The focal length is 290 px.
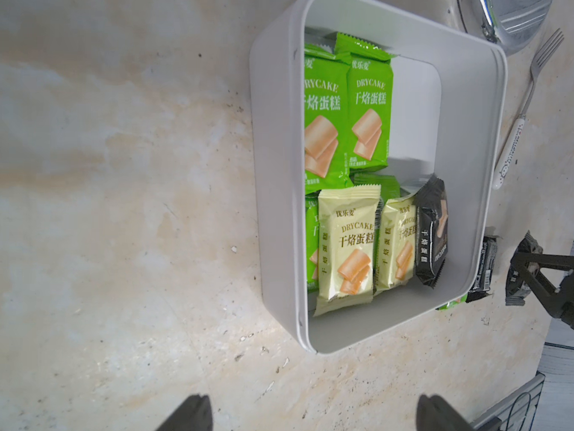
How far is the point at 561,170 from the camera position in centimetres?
42.4

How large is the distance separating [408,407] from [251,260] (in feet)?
0.954

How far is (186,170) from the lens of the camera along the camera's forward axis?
0.560 ft

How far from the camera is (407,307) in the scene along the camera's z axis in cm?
22.1

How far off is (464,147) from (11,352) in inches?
12.49

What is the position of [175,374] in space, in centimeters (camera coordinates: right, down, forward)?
(-7.2, 9.8, 18.6)

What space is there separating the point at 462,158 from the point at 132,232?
248 mm

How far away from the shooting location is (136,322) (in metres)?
0.170

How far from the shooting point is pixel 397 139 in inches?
9.41

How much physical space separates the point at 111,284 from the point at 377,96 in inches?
7.76

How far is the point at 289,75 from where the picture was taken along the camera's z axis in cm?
13.6

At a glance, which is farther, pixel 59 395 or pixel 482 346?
pixel 482 346

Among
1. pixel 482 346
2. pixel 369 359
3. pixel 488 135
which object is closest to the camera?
pixel 488 135

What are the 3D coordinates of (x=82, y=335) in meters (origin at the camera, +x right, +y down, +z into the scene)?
(-0.111, 0.061, 0.158)

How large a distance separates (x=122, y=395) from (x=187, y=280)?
0.074 meters

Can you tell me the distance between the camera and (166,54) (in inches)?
6.20

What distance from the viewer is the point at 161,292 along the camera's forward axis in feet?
0.571

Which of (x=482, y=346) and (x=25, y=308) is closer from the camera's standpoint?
(x=25, y=308)

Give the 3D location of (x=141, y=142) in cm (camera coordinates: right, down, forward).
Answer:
(-7.6, -3.5, 15.8)

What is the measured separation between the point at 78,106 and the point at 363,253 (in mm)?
180

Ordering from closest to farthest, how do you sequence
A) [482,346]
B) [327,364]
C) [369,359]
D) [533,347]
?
[327,364], [369,359], [482,346], [533,347]

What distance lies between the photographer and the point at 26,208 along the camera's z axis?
0.460 feet

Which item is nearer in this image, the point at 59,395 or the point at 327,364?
the point at 59,395
